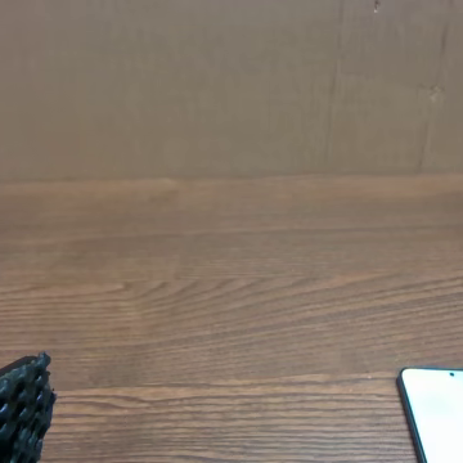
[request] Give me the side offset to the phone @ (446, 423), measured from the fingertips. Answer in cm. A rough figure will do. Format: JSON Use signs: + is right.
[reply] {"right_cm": 13}
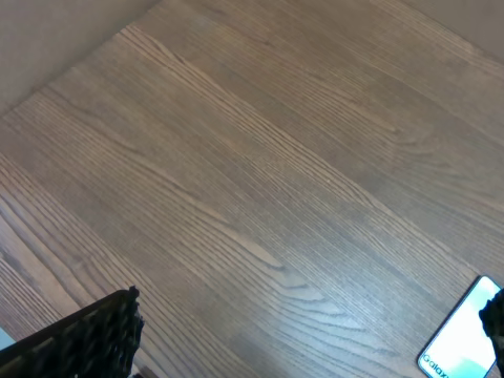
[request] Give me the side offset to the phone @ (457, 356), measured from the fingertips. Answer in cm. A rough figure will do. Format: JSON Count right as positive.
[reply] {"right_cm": 20}
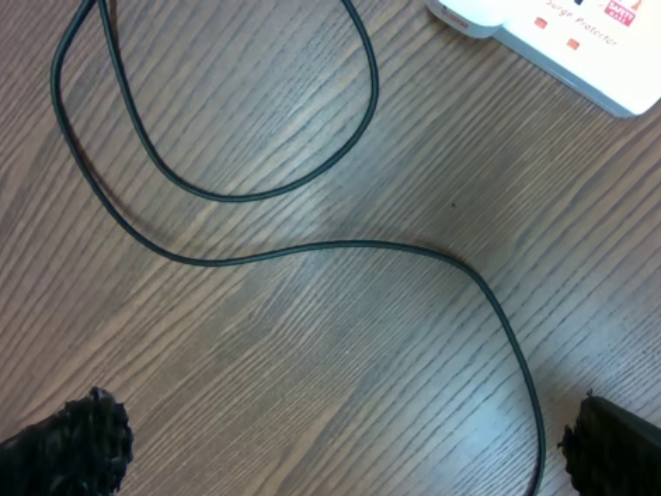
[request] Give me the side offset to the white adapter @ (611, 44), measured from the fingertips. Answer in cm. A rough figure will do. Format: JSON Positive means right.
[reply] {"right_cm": 14}
